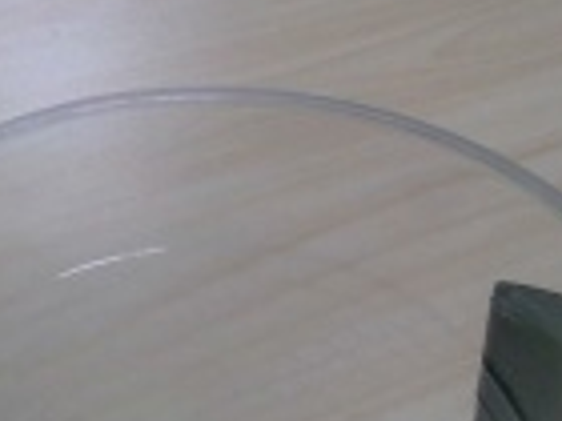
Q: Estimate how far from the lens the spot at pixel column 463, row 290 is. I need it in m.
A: 0.118 metres
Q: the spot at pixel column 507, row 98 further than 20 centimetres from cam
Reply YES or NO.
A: YES
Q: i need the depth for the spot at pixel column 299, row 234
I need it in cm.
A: 12.8 centimetres
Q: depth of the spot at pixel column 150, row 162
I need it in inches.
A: 4.7 inches
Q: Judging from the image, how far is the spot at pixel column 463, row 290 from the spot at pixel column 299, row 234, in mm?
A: 24 millimetres
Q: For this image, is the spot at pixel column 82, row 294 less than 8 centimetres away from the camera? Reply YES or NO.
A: NO
